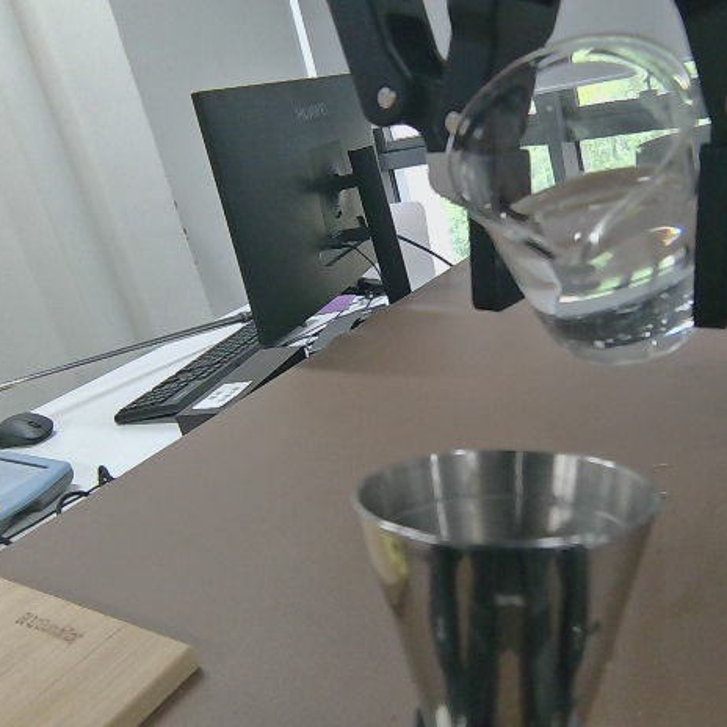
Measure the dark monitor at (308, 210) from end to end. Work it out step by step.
Physical size ≈ 31.3 cm
Opposite edges: (273, 84), (333, 298)
Size in pixels = √((333 - 273)² + (298 - 84)²) = 222 px
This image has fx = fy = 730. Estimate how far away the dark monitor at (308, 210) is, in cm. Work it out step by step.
Depth = focal length · physical size / size in pixels = 730 · 31.3 / 222 = 102.9 cm
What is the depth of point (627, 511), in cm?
12.6
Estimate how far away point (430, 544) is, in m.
0.104
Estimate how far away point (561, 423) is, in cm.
64.0
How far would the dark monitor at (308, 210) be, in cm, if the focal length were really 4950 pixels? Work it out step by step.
Depth = focal length · physical size / size in pixels = 4950 · 31.3 / 222 = 697.9 cm
